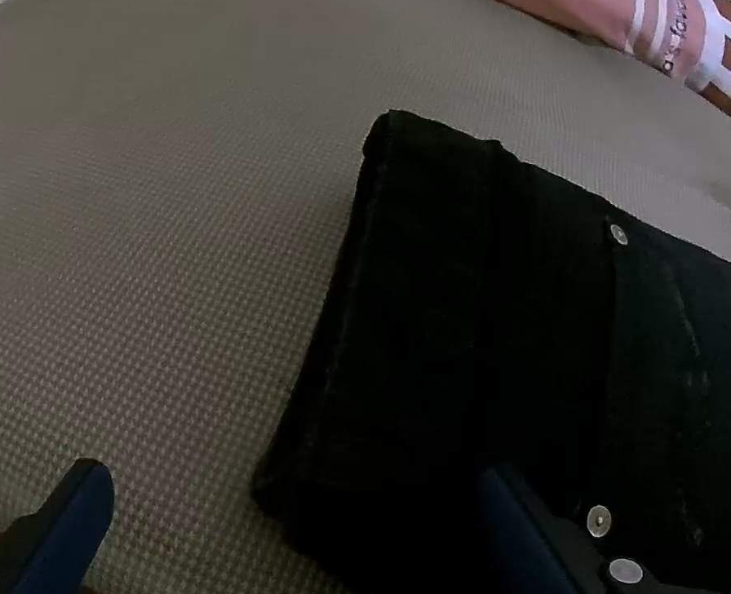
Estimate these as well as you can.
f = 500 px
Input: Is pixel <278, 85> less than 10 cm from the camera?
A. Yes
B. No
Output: B
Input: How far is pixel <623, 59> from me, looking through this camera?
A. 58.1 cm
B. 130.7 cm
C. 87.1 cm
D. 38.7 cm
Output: D
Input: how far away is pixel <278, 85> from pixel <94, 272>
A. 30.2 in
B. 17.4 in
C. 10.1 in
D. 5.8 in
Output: D
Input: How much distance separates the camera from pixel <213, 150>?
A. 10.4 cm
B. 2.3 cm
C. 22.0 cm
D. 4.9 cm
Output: C
